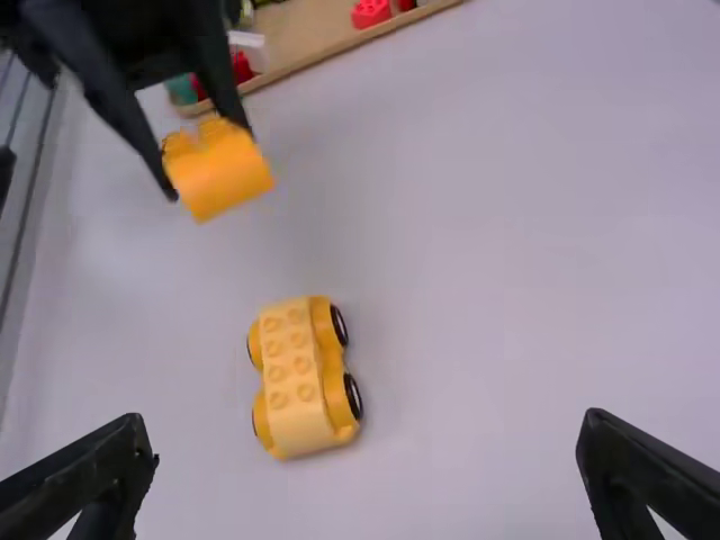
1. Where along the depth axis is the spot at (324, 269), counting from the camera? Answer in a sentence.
The distance between the lens and the spot at (324, 269) is 32.8 cm.
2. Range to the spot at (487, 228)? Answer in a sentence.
The spot at (487, 228) lies at roughly 31.2 cm from the camera.
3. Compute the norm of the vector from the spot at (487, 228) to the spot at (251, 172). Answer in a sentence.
Measured point to point, the spot at (487, 228) and the spot at (251, 172) are 20.2 cm apart.
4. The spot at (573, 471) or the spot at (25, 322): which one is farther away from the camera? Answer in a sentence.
From the camera's viewpoint, the farther of the spot at (573, 471) and the spot at (25, 322) is the spot at (25, 322).
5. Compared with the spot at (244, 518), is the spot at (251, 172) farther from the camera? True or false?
false
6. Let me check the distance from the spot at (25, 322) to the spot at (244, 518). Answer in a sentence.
The spot at (25, 322) and the spot at (244, 518) sit about 27.4 cm from each other.
